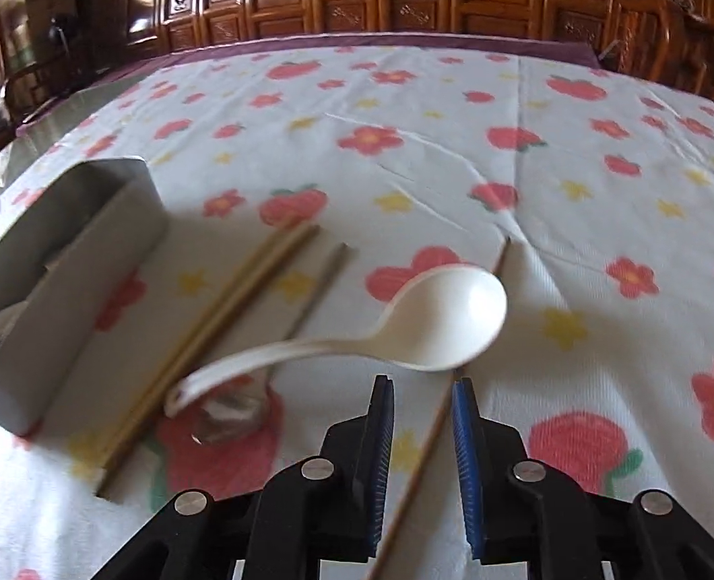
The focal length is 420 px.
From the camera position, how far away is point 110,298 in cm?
24.6

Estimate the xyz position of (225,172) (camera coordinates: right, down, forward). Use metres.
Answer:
(-0.118, -0.101, 0.342)

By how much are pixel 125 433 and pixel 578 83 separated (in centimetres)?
57.9

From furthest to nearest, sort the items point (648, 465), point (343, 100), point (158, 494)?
point (343, 100)
point (158, 494)
point (648, 465)

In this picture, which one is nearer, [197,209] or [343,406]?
[343,406]

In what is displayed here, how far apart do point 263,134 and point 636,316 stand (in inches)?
14.01

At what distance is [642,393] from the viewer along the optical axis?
16.0cm

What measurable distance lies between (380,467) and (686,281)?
0.773ft

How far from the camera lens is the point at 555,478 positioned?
7.2 cm

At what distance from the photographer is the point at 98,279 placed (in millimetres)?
233

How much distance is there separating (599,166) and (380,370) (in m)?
0.255

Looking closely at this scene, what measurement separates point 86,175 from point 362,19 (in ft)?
3.613

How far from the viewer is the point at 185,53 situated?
1269mm

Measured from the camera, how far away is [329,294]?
0.754 feet

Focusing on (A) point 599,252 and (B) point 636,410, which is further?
(A) point 599,252

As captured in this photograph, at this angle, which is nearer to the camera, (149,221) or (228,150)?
(149,221)

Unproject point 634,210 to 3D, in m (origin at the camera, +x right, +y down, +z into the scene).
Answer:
(0.200, -0.059, 0.250)

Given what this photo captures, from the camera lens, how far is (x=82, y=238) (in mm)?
215

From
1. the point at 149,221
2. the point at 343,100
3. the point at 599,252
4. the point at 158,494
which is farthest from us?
the point at 343,100

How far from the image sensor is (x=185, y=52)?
4.216ft

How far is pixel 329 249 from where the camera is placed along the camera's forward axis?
255 mm

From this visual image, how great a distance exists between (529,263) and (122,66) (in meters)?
1.906

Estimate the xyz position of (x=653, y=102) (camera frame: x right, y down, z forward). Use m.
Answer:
(0.370, -0.246, 0.391)
